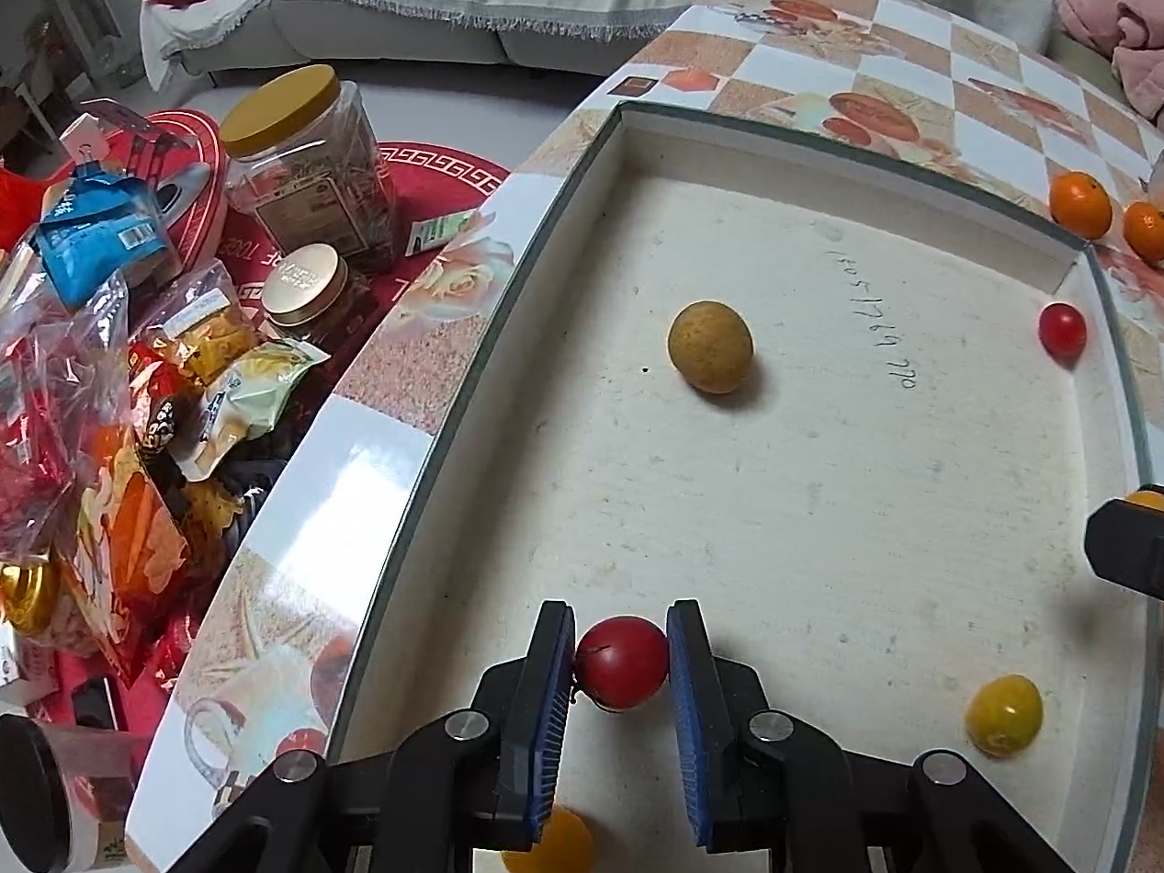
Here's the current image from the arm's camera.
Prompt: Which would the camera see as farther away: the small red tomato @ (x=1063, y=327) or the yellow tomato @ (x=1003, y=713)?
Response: the small red tomato

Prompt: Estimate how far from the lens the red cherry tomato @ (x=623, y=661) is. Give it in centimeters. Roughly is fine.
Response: 11 centimeters

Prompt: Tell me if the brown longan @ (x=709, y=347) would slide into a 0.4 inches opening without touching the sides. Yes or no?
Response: no

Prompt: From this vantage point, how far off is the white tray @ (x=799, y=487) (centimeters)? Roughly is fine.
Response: 16 centimeters

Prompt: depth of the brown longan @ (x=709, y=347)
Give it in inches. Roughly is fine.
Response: 6 inches

